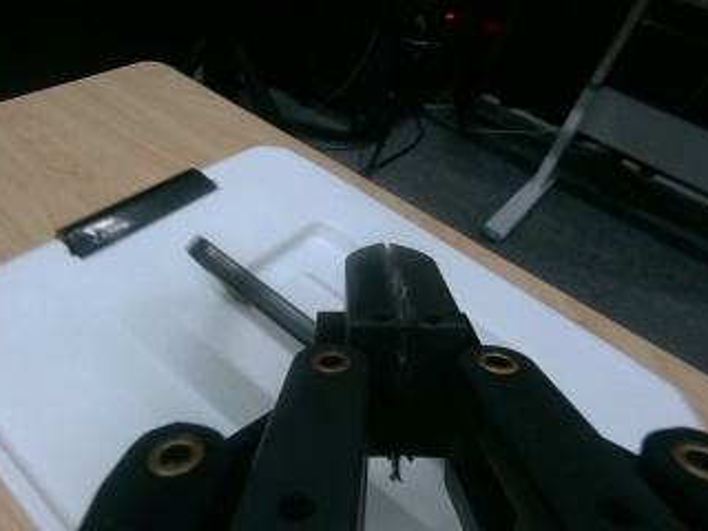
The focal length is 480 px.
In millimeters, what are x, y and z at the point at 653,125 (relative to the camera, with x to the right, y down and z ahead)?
(884, -416, 1440)

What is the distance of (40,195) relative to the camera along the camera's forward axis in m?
0.391

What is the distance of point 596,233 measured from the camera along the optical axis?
159.8 cm

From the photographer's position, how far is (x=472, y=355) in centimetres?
7.6

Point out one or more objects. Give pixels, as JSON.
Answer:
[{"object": "white lid", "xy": [91, 332]}]

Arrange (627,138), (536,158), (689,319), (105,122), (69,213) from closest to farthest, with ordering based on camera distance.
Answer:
(69,213) → (105,122) → (689,319) → (627,138) → (536,158)

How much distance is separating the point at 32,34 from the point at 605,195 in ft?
5.789

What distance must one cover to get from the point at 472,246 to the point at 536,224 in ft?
3.974

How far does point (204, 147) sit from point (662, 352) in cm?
45.8

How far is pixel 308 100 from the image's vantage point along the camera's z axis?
1.644m

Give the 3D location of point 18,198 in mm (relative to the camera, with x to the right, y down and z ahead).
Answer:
(-277, -56, 385)

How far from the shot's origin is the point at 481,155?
5.920 ft

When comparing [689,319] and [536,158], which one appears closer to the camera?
[689,319]

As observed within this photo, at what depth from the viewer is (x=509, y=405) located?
6.5 centimetres

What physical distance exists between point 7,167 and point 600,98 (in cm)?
155.6

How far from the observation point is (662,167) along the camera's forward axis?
1.496 m

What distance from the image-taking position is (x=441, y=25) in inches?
63.08

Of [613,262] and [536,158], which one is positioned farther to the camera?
[536,158]
